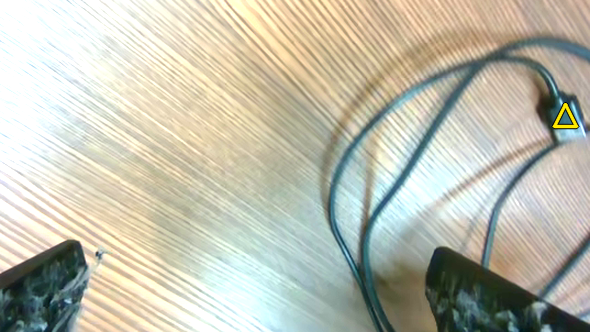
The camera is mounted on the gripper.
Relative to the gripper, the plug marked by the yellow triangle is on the right.
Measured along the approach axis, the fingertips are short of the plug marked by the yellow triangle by 0.10 m.
